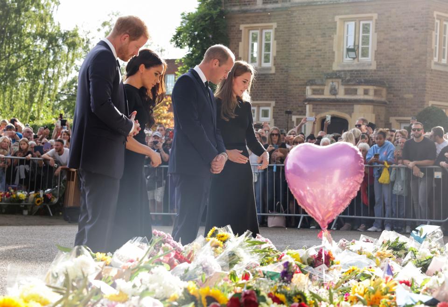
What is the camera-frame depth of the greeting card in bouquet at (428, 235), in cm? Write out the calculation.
Edges: (410, 234), (443, 234)
Real span across the view ≈ 25.5 cm
Span in the image = 443 - 410 = 33 px
Focal length ≈ 680 px
Distance from the camera = focal length * real span / span in the image = 680 * 25.5 / 33 = 525.5 cm
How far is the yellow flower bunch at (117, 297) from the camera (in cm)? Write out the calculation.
Edges: (106, 295), (128, 298)
Real span across the view ≈ 8.2 cm
Span in the image = sqrt((128 - 106)^2 + (298 - 295)^2) = 22 px
Distance from the camera = focal length * real span / span in the image = 680 * 8.2 / 22 = 253.5 cm
